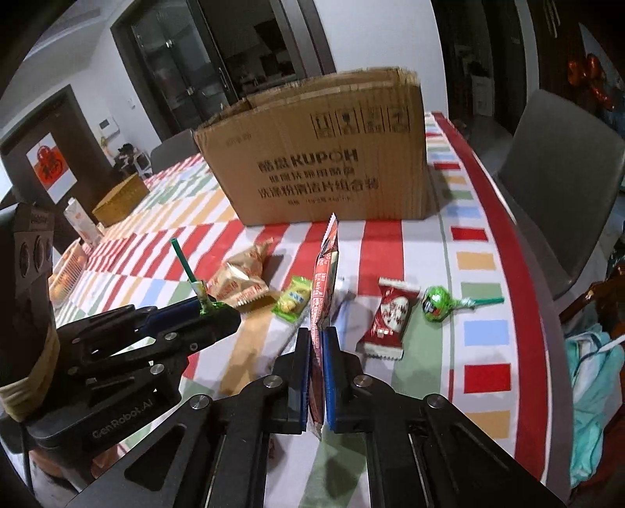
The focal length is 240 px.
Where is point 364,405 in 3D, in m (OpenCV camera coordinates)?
(0.016, 0.046, 0.071)

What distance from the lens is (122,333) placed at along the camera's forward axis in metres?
0.12

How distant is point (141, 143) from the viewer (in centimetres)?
159.1

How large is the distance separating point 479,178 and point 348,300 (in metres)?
0.26

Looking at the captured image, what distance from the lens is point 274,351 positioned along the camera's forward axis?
7.64 inches

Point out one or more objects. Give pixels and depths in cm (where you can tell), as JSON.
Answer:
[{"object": "red packet", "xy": [390, 318], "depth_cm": 16.5}, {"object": "grey chair", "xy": [562, 183]}, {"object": "small green-yellow candy", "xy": [293, 303], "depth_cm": 20.2}, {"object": "woven box", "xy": [121, 199], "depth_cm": 57.4}]

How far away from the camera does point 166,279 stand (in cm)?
30.3

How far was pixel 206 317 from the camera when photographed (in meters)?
0.12

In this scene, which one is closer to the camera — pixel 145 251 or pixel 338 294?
pixel 338 294

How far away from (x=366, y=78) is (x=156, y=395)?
1.181 feet

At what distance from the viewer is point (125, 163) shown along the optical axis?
1.51 meters

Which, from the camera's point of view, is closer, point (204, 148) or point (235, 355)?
point (235, 355)

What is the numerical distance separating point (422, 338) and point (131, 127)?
2594 mm

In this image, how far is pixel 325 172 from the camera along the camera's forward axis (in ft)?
0.72

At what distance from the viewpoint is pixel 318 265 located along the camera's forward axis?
0.13 m

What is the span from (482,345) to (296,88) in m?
0.37

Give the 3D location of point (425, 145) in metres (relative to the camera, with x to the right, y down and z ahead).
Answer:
(0.095, -0.107, 0.174)

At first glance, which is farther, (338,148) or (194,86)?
(194,86)
